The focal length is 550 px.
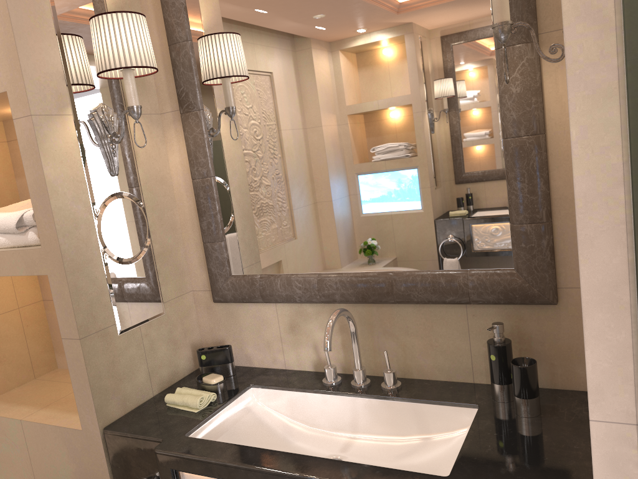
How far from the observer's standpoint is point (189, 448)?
4.77 feet

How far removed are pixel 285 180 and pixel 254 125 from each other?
201 millimetres

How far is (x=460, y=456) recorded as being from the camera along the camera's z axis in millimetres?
1248

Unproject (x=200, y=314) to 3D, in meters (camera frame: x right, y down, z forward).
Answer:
(-0.43, 0.28, 2.03)

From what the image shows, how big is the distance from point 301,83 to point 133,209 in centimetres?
68

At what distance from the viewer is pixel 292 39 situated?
162 cm

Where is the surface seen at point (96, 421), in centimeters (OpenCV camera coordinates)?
(-66, 54, 164)

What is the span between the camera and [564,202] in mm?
1393

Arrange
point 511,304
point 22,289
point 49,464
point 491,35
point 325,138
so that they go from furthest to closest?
point 22,289 > point 49,464 > point 325,138 > point 511,304 > point 491,35

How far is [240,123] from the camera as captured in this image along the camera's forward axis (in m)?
1.76

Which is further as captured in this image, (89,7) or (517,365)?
(89,7)

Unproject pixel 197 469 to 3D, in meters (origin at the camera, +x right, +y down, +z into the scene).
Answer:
(-0.31, 0.59, 1.41)

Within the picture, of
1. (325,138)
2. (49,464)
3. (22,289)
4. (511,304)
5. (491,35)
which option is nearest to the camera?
(491,35)

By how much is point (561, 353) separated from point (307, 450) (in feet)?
2.48

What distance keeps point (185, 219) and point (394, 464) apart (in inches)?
42.3

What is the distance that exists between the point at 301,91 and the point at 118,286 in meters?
0.82

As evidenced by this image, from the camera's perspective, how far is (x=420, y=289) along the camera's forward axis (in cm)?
158

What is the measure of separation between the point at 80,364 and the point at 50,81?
0.81 meters

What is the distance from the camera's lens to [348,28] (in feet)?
5.05

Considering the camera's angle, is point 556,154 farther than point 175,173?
No

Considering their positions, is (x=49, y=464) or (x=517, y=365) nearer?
(x=517, y=365)

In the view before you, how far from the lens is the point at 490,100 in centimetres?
141

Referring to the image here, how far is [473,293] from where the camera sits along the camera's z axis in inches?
59.4
